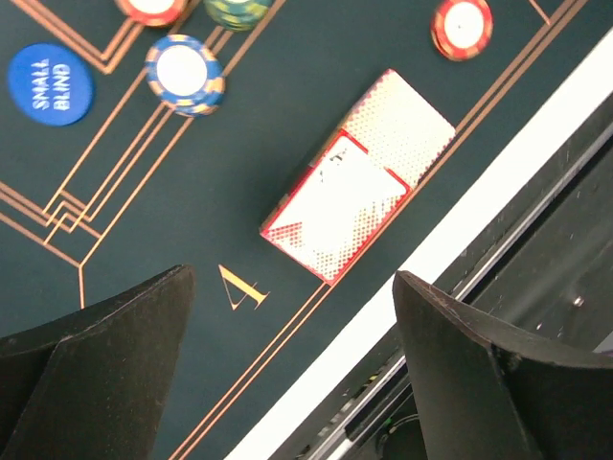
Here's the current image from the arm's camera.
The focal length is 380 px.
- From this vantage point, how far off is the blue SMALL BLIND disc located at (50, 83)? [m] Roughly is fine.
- About 0.23 meters.
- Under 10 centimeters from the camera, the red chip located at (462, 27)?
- no
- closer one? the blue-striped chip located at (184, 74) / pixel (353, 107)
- Going with the blue-striped chip located at (184, 74).
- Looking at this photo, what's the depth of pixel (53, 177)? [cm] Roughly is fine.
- About 25 centimeters from the camera.
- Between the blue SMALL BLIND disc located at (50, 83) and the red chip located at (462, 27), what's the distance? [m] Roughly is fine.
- My estimate is 0.27 meters.
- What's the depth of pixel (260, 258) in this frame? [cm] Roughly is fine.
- Maybe 28 centimeters.
